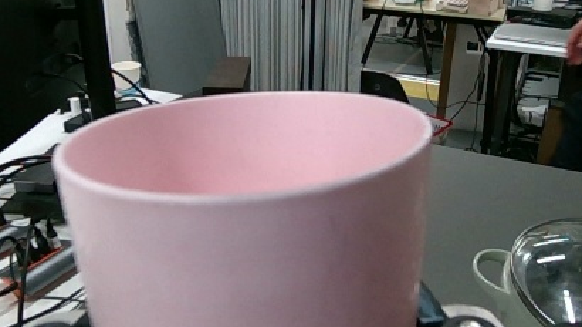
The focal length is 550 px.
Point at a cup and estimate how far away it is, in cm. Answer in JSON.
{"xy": [250, 252], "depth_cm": 7.6}
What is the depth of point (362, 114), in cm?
12.7
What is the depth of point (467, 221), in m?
0.87
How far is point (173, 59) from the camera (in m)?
2.36
